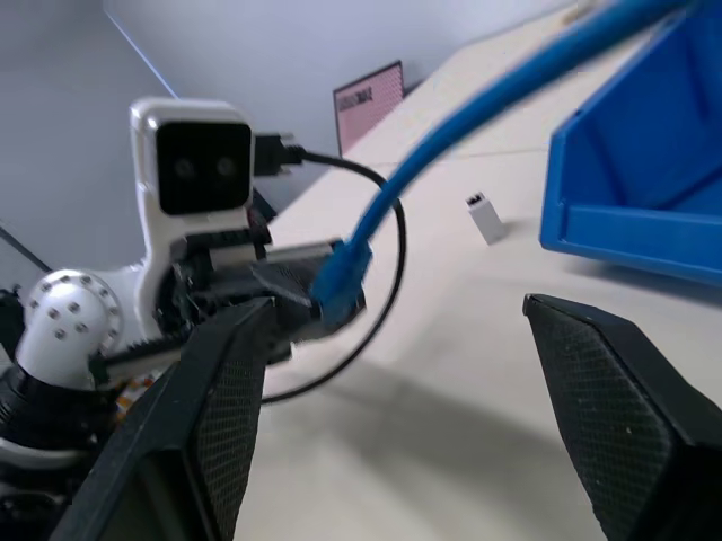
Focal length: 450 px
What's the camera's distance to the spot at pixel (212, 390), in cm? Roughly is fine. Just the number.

6

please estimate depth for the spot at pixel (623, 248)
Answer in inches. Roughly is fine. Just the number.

8

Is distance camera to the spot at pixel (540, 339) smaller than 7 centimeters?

no

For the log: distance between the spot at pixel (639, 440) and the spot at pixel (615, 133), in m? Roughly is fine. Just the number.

0.24

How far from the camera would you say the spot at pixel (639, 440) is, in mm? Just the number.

62

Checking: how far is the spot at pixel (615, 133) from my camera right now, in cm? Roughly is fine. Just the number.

25

